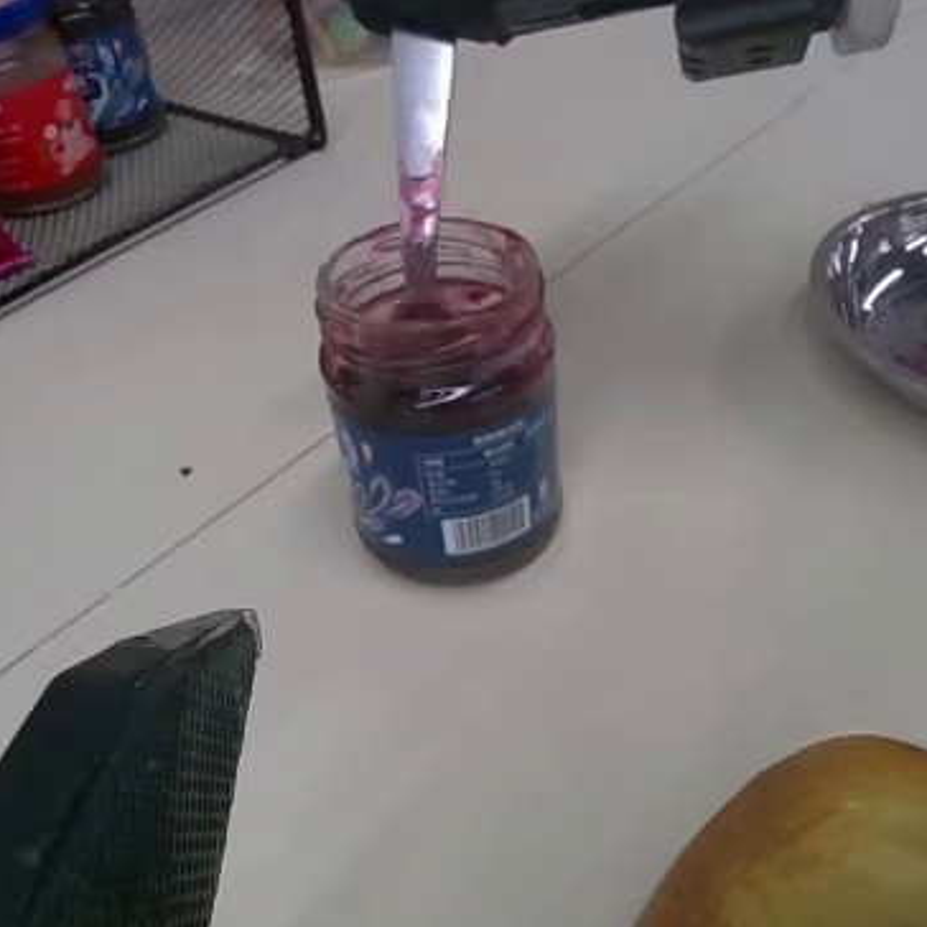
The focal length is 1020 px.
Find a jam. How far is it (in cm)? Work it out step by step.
Pixel: (439, 380)
Opposite edges: (331, 406), (552, 395)
Size in pixels = √((552 - 331)² + (406 - 395)²) = 221 px
True size ≈ 5.4 cm
Depth = focal length × true size / size in pixels = 1020 × 5.4 / 221 = 24.9 cm
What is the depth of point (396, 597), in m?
0.276
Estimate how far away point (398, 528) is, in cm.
26.2
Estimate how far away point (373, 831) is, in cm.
22.6
